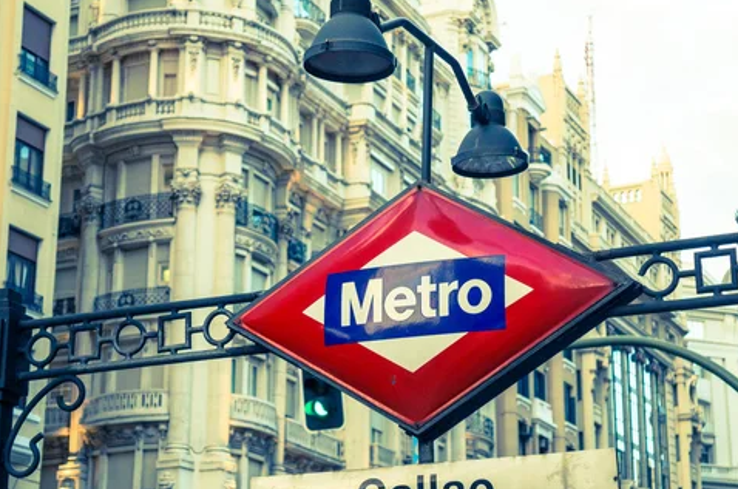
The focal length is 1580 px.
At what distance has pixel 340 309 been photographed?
31.4ft

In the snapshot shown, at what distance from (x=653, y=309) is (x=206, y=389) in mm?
36717

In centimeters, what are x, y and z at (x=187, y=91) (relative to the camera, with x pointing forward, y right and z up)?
(4665, -535, 451)

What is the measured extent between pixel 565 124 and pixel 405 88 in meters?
19.2

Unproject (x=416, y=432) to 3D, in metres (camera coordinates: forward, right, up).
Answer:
(9.03, 0.27, -1.08)

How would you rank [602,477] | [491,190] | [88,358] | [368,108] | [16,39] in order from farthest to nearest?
[491,190] > [368,108] > [16,39] > [88,358] > [602,477]

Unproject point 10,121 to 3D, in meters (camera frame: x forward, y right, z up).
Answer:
(37.46, -8.48, 2.92)

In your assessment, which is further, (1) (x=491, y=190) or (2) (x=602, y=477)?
(1) (x=491, y=190)

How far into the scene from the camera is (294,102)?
50.6m

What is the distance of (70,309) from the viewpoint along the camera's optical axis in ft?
159

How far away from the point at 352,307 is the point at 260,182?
1559 inches

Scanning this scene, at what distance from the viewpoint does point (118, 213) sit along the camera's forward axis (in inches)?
1876

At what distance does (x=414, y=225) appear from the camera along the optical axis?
966cm

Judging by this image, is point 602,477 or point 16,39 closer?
point 602,477

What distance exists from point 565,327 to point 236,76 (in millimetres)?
39069

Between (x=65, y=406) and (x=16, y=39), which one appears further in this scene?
(x=16, y=39)

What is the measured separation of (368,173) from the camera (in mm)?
54773

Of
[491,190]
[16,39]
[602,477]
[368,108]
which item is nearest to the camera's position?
[602,477]

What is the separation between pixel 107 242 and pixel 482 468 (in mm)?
39325

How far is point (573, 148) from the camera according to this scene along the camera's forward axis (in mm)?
79367

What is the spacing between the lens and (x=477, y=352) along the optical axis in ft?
29.7

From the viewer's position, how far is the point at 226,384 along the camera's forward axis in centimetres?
4547

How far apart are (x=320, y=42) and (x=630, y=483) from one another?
226ft
